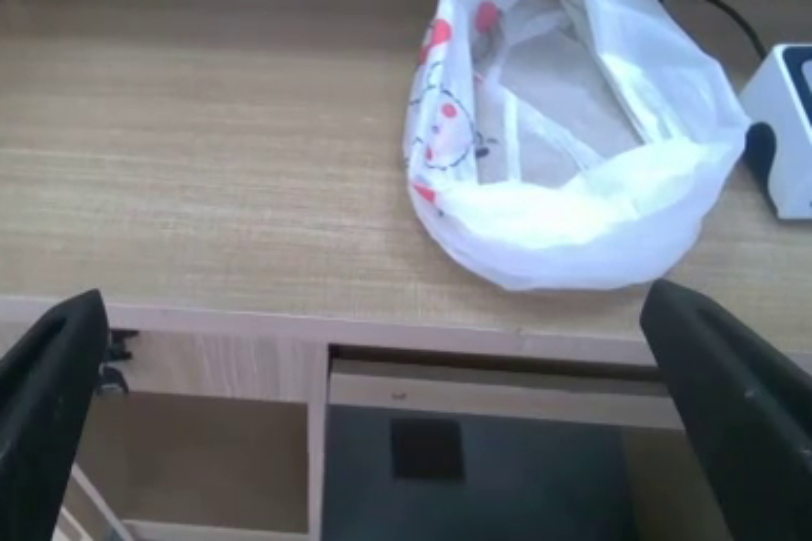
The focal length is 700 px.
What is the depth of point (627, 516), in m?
1.094
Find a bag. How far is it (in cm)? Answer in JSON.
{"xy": [575, 123], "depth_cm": 52.6}
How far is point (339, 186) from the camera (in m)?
0.492
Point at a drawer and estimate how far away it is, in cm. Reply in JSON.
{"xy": [184, 365], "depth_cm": 51.3}
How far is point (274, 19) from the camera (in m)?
0.603
